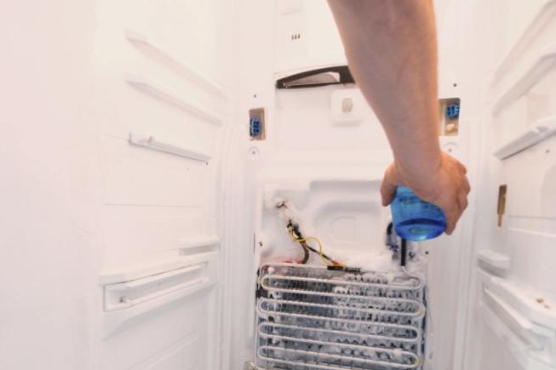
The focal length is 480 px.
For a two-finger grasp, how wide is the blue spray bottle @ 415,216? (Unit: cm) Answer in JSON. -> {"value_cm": 6.5}
